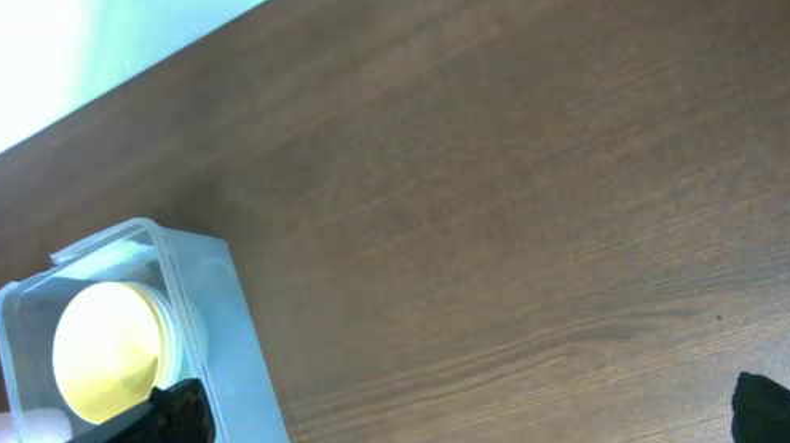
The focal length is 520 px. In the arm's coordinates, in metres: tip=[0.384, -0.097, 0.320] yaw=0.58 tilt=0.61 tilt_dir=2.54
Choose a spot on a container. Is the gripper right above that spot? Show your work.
Container: at (171, 260)
Spot straight below the gripper: (568, 312)
Offset right in the image ≈ -0.301 m
Offset up in the image ≈ 0.039 m
Image right, in the arm's axes = (cos(yaw), sin(yaw)) = (cos(0.58), sin(0.58)) = (0.836, 0.548)
Image up, in the arm's axes = (-sin(yaw), cos(yaw)) = (-0.548, 0.836)
Move = offset right × image right + offset up × image up = -0.301 × (0.836, 0.548) + 0.039 × (-0.548, 0.836) = (-0.273, -0.132) m
Goal = tip + move = (0.384, -0.097) + (-0.273, -0.132) = (0.111, -0.229) m
Length of the move = √((-0.273)² + (-0.132)²) = 0.303 m
Lined up (within 0.02 m)? 0.303 ≥ 0.02, so no
